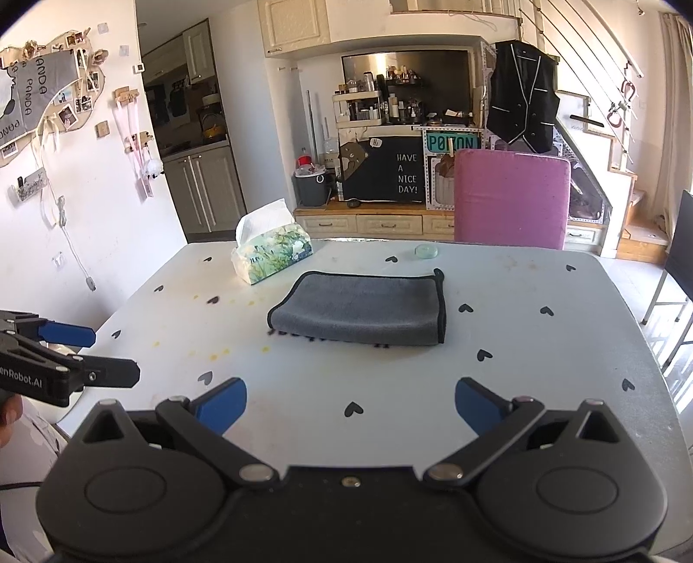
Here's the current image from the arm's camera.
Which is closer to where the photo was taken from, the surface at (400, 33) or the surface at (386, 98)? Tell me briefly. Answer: The surface at (400, 33), by the look of it.
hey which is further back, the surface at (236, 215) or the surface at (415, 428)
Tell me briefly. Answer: The surface at (236, 215) is deeper.
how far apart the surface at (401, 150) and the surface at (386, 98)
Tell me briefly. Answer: I get 0.40 meters.
